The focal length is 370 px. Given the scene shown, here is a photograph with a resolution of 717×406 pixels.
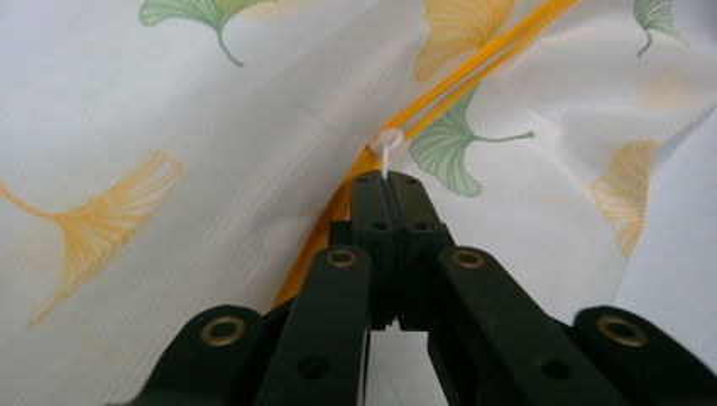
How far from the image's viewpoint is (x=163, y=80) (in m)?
0.14

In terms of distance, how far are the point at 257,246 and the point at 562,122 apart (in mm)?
141

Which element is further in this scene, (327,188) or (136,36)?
(136,36)

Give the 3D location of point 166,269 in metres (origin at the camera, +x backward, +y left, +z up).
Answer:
(-0.099, 0.052, -0.018)

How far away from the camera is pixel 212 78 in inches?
5.46

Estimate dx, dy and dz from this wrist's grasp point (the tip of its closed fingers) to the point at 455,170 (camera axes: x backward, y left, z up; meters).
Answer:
(-0.036, -0.029, 0.015)

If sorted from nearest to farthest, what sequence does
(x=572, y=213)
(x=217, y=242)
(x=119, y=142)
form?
(x=217, y=242) < (x=119, y=142) < (x=572, y=213)

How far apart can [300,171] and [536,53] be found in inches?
4.96

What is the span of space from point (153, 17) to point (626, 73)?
0.693ft

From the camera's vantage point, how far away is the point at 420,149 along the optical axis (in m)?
0.13

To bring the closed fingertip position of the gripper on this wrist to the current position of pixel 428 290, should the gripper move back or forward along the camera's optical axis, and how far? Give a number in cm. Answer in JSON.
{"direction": "back", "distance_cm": 3.4}

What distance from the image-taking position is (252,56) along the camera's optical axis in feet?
0.46

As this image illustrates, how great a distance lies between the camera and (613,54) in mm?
172

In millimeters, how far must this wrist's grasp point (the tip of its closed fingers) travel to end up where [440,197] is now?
33

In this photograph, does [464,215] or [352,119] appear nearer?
[352,119]

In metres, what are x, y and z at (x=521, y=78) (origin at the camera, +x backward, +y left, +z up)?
(-0.160, -0.071, 0.055)

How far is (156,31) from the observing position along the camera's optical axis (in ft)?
0.46

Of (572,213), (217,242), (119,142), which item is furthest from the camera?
(572,213)

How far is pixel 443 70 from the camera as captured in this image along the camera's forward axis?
0.457 ft

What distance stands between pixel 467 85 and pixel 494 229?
0.190 feet

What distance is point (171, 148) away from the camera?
125 mm

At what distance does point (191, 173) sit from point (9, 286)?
60mm

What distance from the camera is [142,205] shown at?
119 millimetres

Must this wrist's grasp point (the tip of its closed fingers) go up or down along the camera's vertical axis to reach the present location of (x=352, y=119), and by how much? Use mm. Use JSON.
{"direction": "up", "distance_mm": 29}

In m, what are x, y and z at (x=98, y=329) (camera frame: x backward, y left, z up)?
(-0.107, 0.076, -0.037)

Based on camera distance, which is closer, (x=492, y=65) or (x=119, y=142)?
(x=119, y=142)

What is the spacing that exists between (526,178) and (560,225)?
0.076ft
